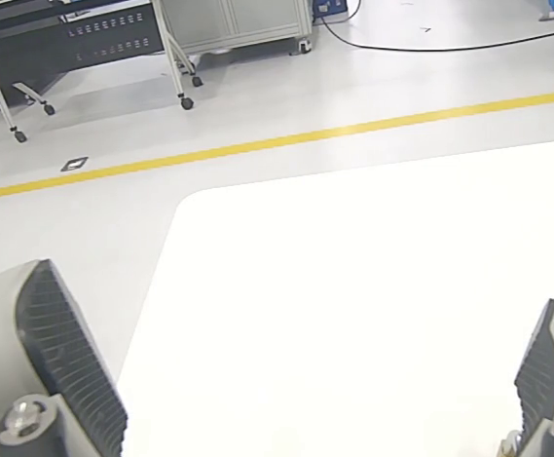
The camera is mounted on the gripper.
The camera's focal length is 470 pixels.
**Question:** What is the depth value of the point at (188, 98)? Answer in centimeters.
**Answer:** Approx. 272.5cm

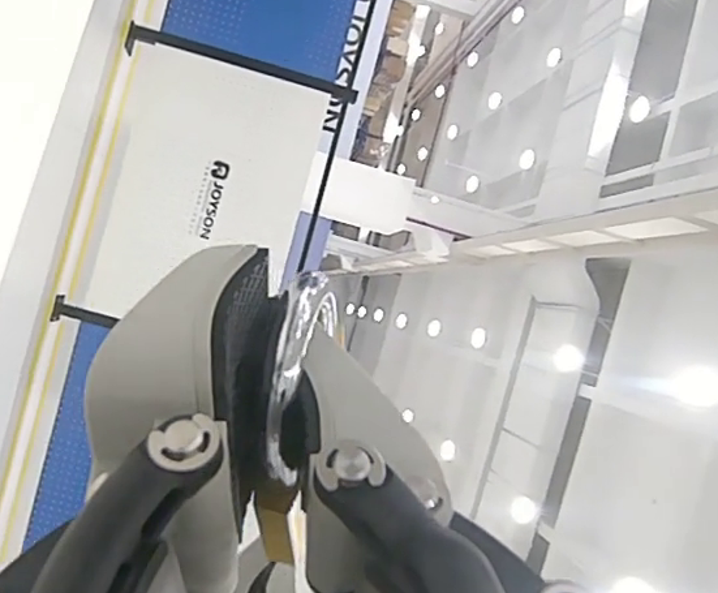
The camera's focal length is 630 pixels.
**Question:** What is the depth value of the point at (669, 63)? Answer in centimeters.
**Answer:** Approx. 702.8cm

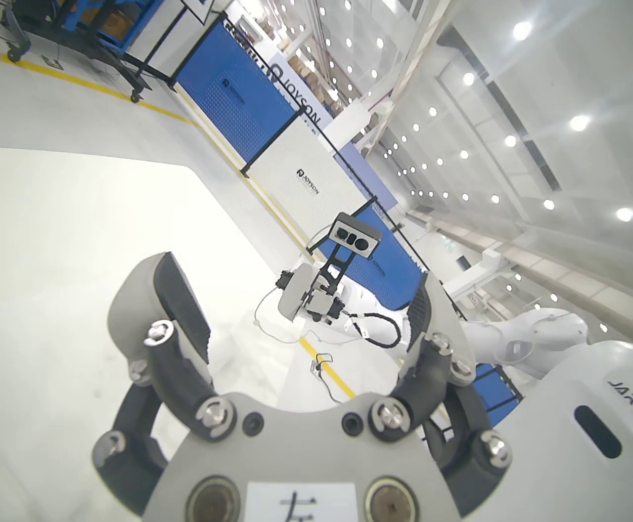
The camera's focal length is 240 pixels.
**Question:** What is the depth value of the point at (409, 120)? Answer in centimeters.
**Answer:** Approx. 726.9cm

